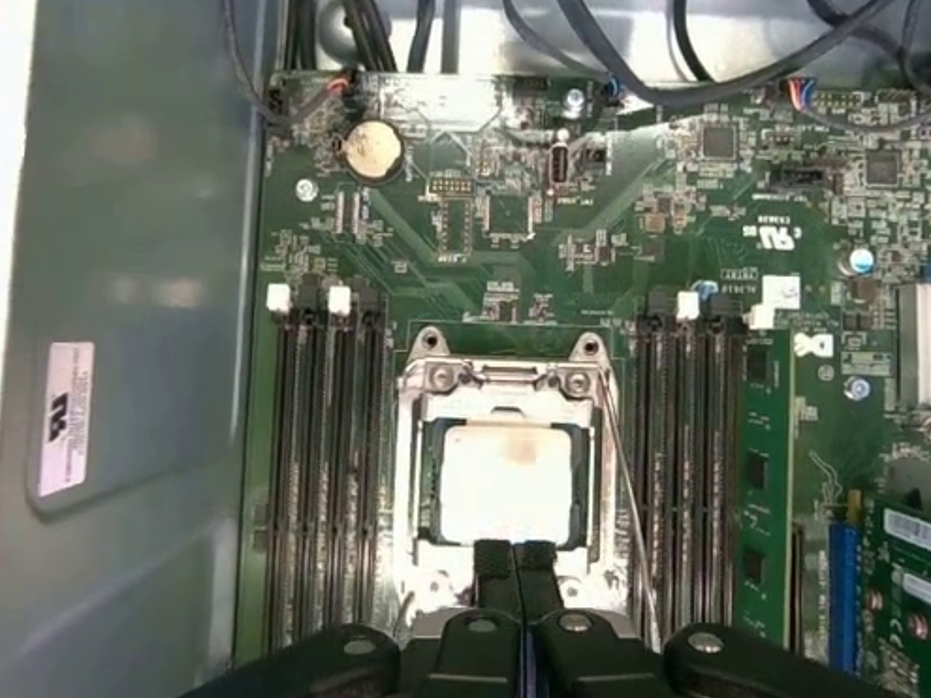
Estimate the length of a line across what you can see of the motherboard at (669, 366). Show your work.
Actual span ≈ 18.2 cm
Edges: (658, 640), (681, 113)
Apparent span = √((681 − 658)² + (640 − 113)²) = 528 px
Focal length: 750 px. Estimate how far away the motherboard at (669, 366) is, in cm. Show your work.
Depth = focal length × actual span ÷ apparent span = 750 × 18.2 ÷ 528 = 25.9 cm
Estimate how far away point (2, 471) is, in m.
0.13
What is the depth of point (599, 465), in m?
0.25
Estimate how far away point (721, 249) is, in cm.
26.2
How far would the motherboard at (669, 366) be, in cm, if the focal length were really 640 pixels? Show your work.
Depth = focal length × actual span ÷ apparent span = 640 × 18.2 ÷ 528 = 22.1 cm
